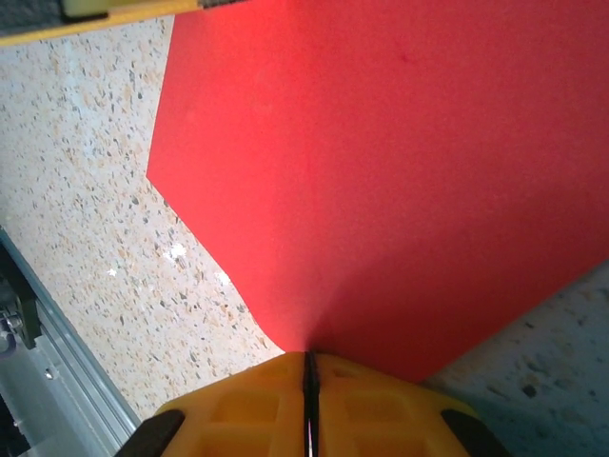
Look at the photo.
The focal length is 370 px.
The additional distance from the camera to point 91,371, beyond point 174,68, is 142 mm.
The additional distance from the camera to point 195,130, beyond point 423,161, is 37 mm.
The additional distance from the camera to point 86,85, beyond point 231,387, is 60 mm.
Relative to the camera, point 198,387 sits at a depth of 141 mm.
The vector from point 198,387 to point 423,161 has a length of 122 mm.
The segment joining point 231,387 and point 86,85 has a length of 120 mm.
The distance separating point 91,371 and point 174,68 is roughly 220 mm.
